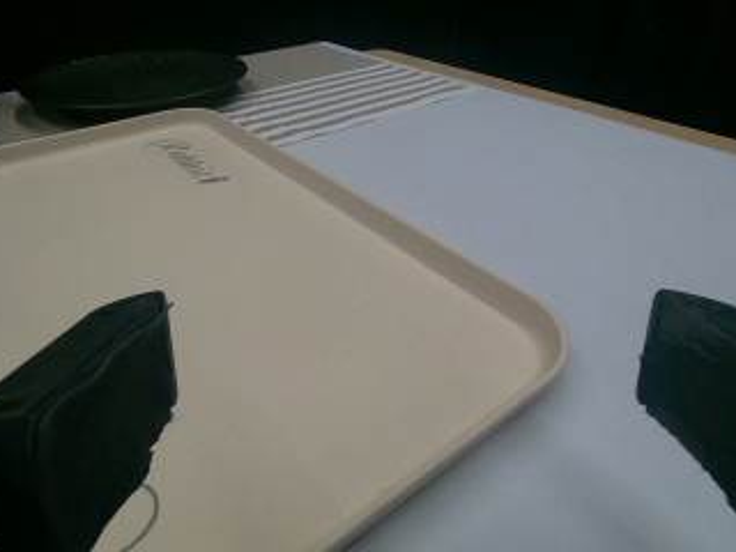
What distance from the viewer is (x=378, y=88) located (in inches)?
20.11

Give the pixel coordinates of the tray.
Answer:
[104, 231]

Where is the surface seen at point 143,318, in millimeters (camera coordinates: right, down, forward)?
(-34, 6, 76)

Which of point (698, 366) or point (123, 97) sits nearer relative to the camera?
point (698, 366)

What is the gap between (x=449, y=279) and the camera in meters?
0.244

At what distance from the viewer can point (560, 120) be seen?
0.440 meters

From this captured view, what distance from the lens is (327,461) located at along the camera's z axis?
0.166 metres

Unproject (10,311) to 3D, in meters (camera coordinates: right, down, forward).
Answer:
(-0.165, 0.016, 0.226)

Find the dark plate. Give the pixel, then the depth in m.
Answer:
(132, 77), 0.526 m

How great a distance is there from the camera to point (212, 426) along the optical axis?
0.177 meters

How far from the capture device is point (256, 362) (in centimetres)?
20.2

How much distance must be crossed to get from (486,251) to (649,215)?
0.116m

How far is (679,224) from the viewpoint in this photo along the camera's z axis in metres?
0.299

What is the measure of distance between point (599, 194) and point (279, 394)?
0.825 ft

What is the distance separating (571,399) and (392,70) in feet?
1.560

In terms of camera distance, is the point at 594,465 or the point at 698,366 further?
the point at 594,465

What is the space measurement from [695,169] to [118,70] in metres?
0.563

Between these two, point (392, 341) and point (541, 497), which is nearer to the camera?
point (541, 497)

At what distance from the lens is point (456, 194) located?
0.327 m
